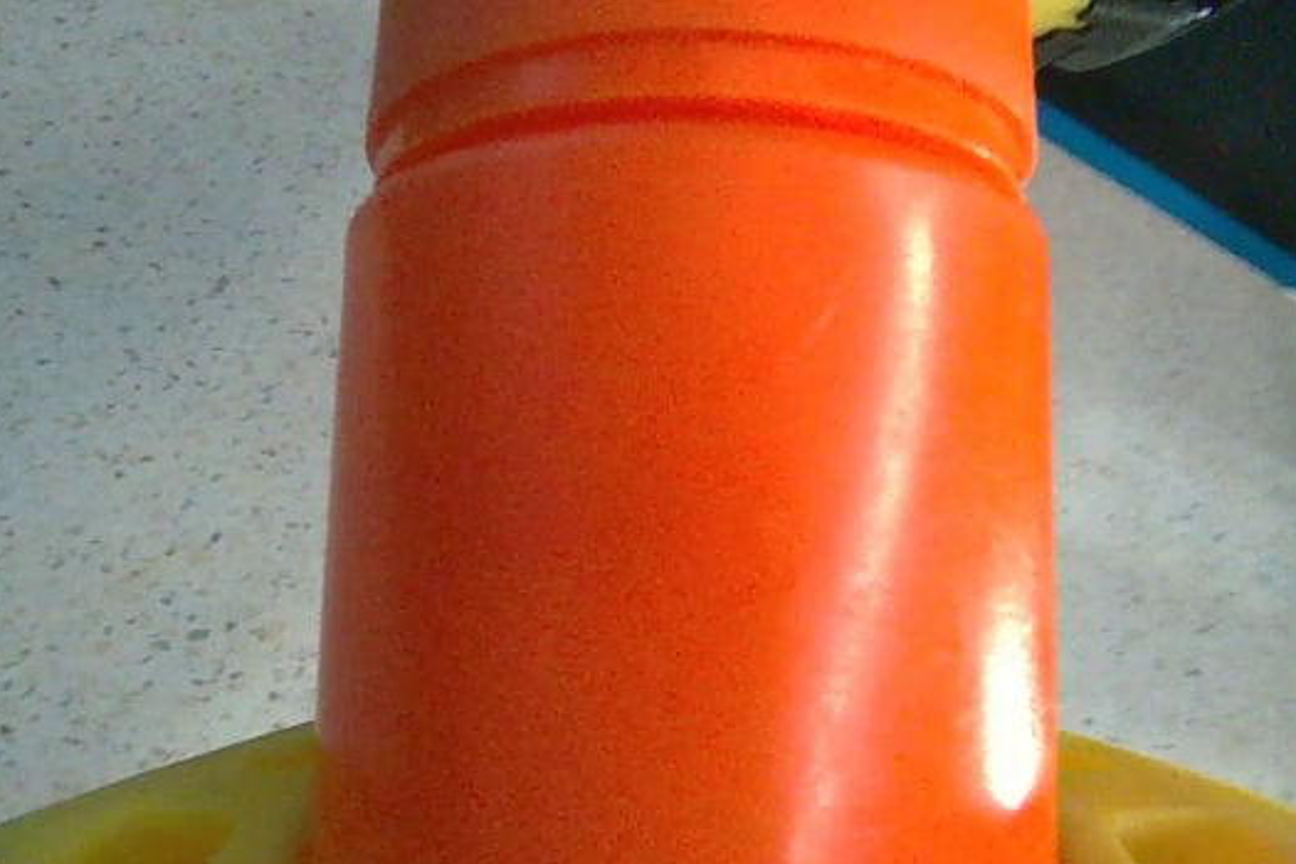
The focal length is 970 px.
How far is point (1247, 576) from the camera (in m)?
0.394
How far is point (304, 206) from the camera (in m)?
0.342
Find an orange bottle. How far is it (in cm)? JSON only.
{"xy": [694, 465], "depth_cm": 5.2}
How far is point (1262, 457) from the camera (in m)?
0.446
